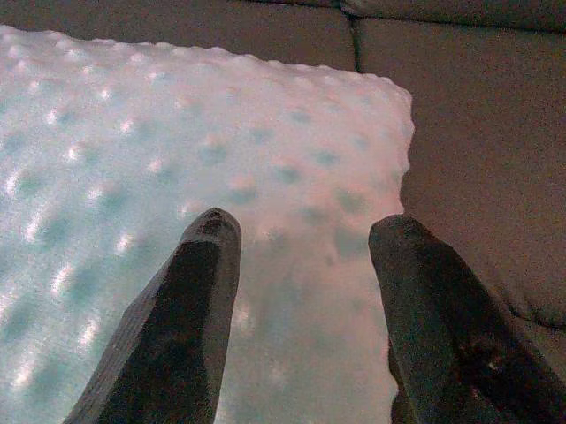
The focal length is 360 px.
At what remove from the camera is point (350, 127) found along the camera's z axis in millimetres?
177

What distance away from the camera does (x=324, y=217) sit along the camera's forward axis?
13.9 centimetres

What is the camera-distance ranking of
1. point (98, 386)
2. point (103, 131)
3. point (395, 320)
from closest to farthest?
point (98, 386) < point (395, 320) < point (103, 131)

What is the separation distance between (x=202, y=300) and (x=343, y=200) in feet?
0.300

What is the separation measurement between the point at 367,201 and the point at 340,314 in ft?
0.168

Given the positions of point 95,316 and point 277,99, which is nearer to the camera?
point 95,316

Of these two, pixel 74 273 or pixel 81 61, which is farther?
pixel 81 61

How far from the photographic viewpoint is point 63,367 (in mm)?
97

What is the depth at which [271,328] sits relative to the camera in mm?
116

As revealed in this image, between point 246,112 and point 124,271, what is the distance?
85 millimetres

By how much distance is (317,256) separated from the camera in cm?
13.1

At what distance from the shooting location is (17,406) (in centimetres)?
9.3

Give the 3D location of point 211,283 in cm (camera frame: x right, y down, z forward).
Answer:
(-1.4, 1.5, 6.9)

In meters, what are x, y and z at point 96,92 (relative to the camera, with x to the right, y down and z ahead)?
(-0.079, -0.049, 0.151)

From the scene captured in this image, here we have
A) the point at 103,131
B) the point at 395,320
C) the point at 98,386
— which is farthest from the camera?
the point at 103,131

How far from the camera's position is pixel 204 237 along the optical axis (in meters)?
0.082

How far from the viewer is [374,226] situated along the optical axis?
10.6 centimetres

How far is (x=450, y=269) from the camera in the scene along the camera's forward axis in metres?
0.072

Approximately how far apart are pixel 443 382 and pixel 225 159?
105 mm

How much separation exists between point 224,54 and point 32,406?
0.176m

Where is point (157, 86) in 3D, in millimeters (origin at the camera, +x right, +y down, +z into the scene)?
(-55, -54, 158)
